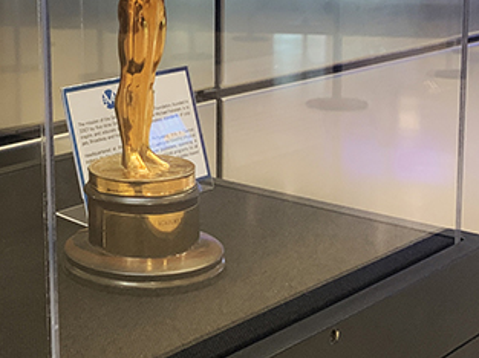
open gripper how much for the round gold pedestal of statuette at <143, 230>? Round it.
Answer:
0.11 m
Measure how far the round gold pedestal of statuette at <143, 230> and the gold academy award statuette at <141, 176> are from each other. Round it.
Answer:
0.04 m
